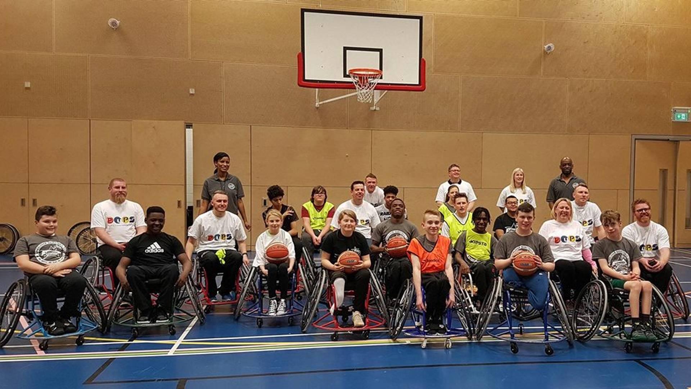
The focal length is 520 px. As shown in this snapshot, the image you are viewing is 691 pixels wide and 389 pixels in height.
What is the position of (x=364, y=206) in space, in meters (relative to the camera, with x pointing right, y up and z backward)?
(0.22, -0.14, -6.00)

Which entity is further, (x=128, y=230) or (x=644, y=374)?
(x=128, y=230)

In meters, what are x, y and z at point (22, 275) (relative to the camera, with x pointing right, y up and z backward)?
(-4.35, -1.08, -6.97)

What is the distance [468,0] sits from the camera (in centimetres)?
984

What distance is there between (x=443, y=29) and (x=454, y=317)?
6272mm

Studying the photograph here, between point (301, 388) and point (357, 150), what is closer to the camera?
point (301, 388)

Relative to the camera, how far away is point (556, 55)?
1012cm

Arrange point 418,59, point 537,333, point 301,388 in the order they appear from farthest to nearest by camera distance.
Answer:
point 418,59, point 537,333, point 301,388

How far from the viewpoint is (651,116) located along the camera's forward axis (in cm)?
1045

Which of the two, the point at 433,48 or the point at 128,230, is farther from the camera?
the point at 433,48

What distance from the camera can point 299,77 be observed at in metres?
7.84

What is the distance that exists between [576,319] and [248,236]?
6262mm

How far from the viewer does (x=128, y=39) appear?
8953mm

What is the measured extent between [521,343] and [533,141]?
6.57m

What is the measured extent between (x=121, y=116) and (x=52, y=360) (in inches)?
237

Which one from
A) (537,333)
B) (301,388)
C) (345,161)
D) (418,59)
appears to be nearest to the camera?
(301,388)

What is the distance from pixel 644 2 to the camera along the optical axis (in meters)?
10.4

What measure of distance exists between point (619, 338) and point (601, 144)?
23.4ft

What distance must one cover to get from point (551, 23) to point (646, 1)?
2.09 meters

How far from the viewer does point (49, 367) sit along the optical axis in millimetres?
3719

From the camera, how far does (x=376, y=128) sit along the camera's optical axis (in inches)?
383

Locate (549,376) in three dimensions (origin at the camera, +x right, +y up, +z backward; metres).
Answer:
(1.41, -1.26, -3.58)

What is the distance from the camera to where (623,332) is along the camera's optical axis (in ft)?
13.6
